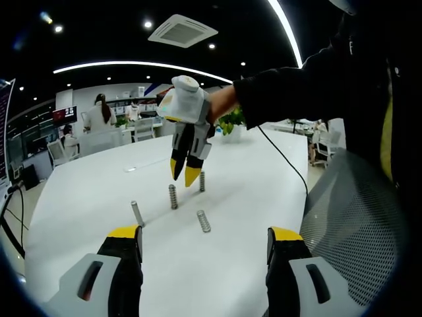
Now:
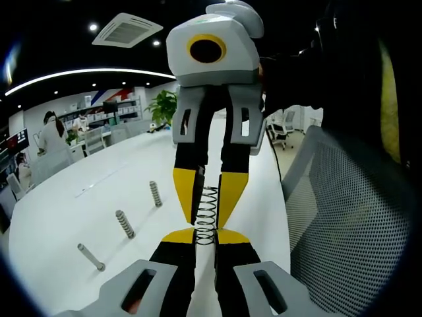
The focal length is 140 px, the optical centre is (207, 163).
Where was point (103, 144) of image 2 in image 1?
[152, 134]
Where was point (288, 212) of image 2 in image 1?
[306, 220]
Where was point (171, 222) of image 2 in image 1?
[210, 204]
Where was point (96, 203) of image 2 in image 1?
[146, 180]
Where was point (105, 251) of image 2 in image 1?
[148, 214]
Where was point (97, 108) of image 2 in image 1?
[150, 100]
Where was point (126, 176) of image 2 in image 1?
hidden
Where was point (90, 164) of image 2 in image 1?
[141, 148]
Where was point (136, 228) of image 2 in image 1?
[180, 203]
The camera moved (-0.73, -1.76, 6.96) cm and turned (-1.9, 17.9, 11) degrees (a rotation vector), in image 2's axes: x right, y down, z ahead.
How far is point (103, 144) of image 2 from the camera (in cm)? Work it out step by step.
In image 1: (152, 134)
Lens distortion: too large to triangulate
Estimated depth ≈ 242.2 cm
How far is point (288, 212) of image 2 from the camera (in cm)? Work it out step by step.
In image 1: (306, 220)
Lens distortion: too large to triangulate
Estimated depth ≈ 25.8 cm
